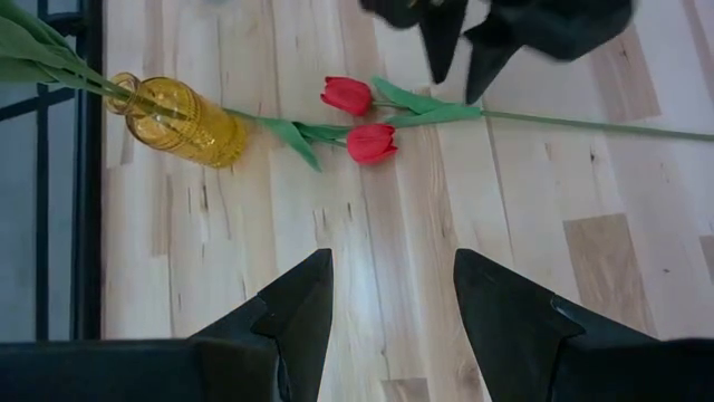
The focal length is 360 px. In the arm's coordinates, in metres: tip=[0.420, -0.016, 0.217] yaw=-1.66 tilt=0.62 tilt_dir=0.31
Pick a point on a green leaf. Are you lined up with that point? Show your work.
Green leaf: at (452, 112)
Where the gripper would land if lowered vertically: (440, 277)
Gap right in the image ~ 0.019 m
Gap up in the image ~ 0.147 m
Image right, in the arm's axes = (cos(yaw), sin(yaw)) = (cos(-1.66), sin(-1.66)) = (-0.089, -0.996)
Image up, in the arm's axes = (-sin(yaw), cos(yaw)) = (0.996, -0.089)
Move = gap right * image right + gap up * image up = 0.019 * (-0.089, -0.996) + 0.147 * (0.996, -0.089) = (0.145, -0.032) m
New position = tip + move = (0.420, -0.016) + (0.145, -0.032) = (0.565, -0.048) m
Distance to move = sqrt(0.145**2 + (-0.032)**2) = 0.148 m
Lined up (within 0.02 m)? 0.148 >= 0.02, so no
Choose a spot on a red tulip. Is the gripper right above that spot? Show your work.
Red tulip: at (348, 94)
Where the gripper would land if lowered vertically: (440, 277)
Gap right in the image ~ -0.073 m
Gap up in the image ~ 0.167 m
Image right, in the arm's axes = (cos(yaw), sin(yaw)) = (cos(-1.66), sin(-1.66)) = (-0.089, -0.996)
Image up, in the arm's axes = (-sin(yaw), cos(yaw)) = (0.996, -0.089)
Move = gap right * image right + gap up * image up = -0.073 * (-0.089, -0.996) + 0.167 * (0.996, -0.089) = (0.173, 0.058) m
New position = tip + move = (0.420, -0.016) + (0.173, 0.058) = (0.593, 0.042) m
Distance to move = sqrt(0.173**2 + 0.058**2) = 0.182 m
Lined up (within 0.02 m)? 0.182 >= 0.02, so no
